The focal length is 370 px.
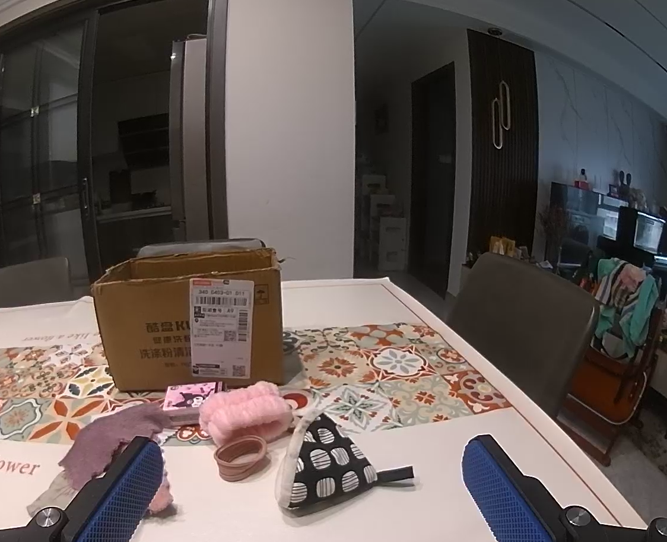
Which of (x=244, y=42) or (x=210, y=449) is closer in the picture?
(x=210, y=449)

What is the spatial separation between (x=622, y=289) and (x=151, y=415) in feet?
4.768

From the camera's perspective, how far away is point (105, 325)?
377 mm

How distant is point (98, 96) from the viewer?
9.808ft

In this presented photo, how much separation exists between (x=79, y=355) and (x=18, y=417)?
0.619 ft

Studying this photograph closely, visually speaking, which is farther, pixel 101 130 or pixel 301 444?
pixel 101 130

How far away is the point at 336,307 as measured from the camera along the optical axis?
734 millimetres

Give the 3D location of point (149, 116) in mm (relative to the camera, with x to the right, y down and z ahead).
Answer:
(-1827, -1670, 3189)

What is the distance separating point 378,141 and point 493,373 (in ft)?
13.402

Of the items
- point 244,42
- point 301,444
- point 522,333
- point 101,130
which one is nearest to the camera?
point 301,444

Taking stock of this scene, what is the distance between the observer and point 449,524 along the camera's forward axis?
0.236 m

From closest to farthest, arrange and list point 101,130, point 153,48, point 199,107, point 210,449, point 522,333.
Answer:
point 210,449 → point 522,333 → point 199,107 → point 153,48 → point 101,130

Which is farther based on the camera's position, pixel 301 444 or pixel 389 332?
pixel 389 332

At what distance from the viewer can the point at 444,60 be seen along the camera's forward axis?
106.87 inches

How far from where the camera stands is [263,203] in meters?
1.632

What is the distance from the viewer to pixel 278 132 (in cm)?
156.5

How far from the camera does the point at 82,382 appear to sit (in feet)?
1.379

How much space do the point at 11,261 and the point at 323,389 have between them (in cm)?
214.0

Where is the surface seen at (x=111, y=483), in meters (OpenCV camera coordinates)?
(-0.056, 0.051, 0.068)

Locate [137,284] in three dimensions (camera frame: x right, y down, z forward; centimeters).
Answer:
(-22.1, 0.9, 37.5)

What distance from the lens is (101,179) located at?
3.276 meters

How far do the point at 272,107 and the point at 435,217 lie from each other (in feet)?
7.102

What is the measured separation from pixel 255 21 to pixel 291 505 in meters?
1.833
